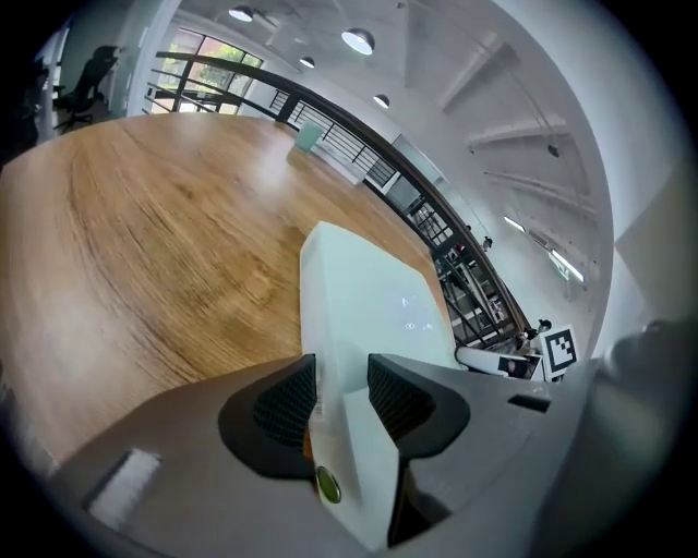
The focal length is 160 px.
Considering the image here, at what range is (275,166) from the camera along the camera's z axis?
1.034 feet

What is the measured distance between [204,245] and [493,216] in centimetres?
845.8

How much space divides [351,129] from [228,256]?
0.945 m

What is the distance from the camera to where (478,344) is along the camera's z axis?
4.786ft

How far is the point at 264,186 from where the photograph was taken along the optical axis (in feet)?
0.815

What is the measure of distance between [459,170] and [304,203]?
24.414 feet

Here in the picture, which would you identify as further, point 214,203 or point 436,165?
point 436,165

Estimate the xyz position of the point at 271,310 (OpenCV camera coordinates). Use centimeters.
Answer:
(-7.3, 3.3, 14.8)

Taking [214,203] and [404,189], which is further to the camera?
[404,189]

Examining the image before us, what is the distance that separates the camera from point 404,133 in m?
4.896

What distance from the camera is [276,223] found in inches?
8.63

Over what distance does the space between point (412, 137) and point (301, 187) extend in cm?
726.0

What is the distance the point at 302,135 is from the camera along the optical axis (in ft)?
1.472

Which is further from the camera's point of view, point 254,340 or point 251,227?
point 251,227

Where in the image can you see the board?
[371,301]

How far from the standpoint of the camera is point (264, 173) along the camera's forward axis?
0.271 m

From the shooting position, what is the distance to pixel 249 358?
111mm

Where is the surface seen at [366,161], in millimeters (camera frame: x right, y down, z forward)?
(817, -4624, 5854)
